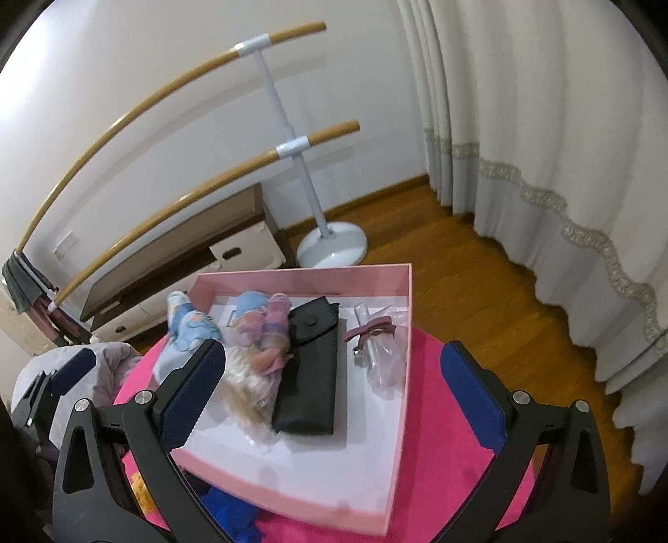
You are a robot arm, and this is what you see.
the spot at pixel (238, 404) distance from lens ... 20.8cm
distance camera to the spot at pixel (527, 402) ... 6.0cm
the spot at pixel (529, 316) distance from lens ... 87.5cm
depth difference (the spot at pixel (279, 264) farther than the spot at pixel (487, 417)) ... 131.7cm
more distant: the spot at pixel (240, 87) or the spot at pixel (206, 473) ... the spot at pixel (240, 87)
